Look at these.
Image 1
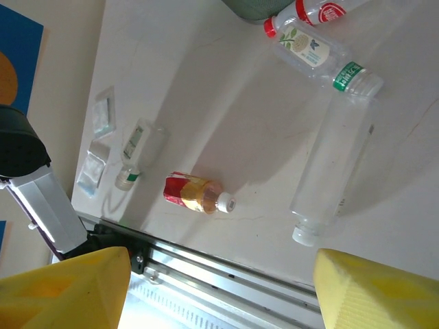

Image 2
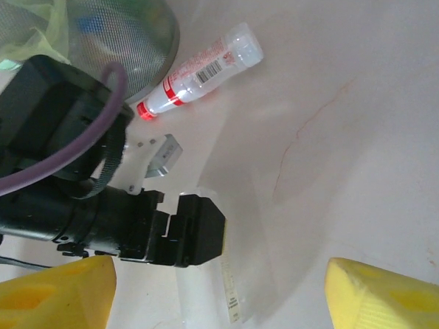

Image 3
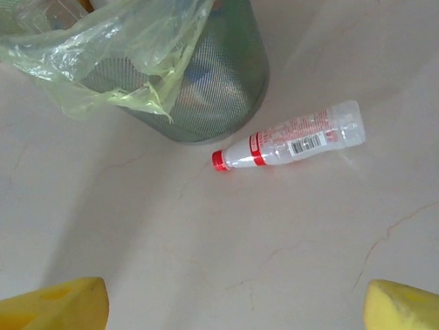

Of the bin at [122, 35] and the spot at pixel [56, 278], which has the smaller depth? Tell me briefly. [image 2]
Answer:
Going with the spot at pixel [56, 278].
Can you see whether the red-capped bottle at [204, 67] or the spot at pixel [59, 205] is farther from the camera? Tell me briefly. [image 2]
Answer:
The red-capped bottle at [204, 67] sits farther back.
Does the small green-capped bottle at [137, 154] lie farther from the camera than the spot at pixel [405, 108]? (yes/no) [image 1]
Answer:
Yes
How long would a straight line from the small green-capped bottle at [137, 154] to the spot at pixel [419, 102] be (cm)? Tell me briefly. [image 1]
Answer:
~47.9cm
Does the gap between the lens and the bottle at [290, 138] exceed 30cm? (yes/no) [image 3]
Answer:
Yes
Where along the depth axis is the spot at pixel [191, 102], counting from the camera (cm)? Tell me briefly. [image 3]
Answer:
It's roughly 41.2cm from the lens.
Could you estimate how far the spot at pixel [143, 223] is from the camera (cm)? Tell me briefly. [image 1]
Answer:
It's about 59.3cm away.
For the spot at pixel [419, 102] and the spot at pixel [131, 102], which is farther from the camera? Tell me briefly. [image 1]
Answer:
The spot at pixel [131, 102] is deeper.
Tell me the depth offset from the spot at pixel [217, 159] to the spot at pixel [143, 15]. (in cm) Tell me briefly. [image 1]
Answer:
That's about 19.4cm.
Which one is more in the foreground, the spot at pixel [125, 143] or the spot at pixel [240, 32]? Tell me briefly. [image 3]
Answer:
The spot at pixel [240, 32], it seems.
